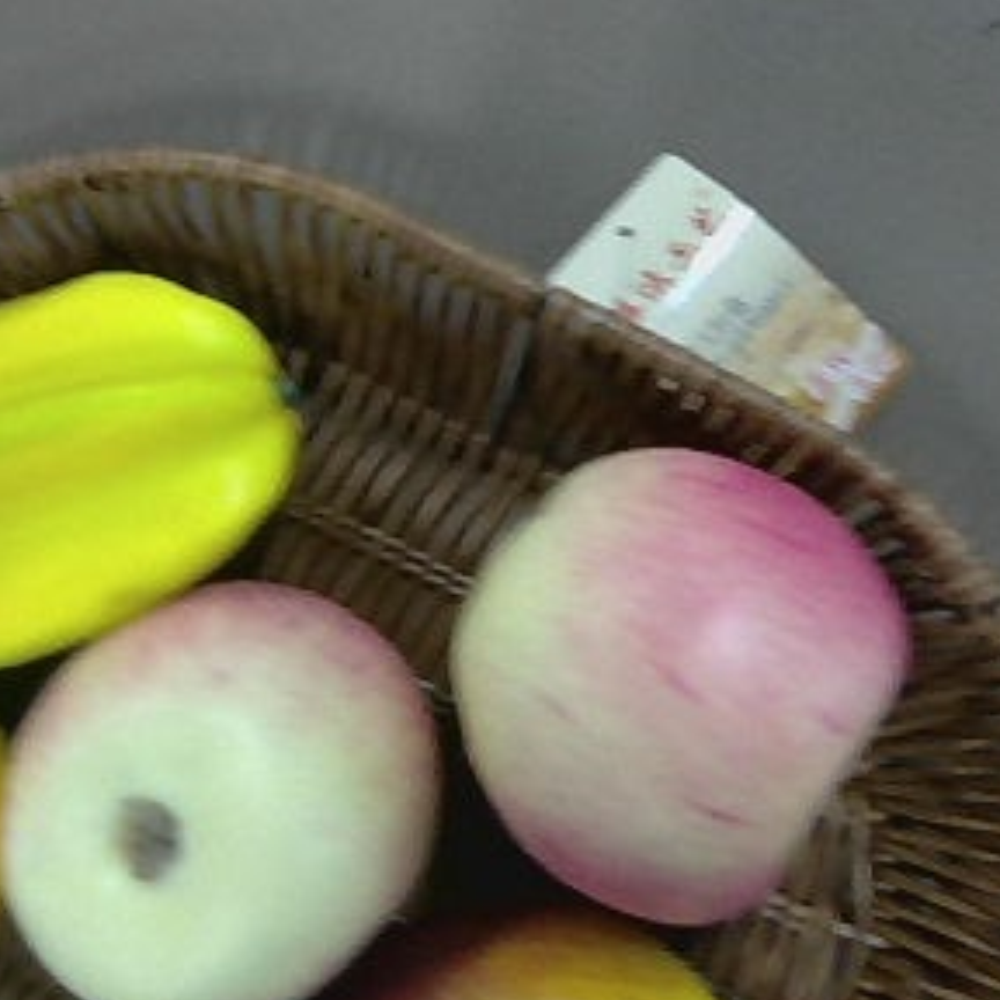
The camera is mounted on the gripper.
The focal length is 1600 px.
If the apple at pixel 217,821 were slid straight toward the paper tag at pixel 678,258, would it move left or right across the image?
right
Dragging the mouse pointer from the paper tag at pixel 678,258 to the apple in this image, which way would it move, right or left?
left
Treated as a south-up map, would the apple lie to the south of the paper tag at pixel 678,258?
no
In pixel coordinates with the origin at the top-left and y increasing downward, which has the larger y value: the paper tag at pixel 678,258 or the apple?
the apple
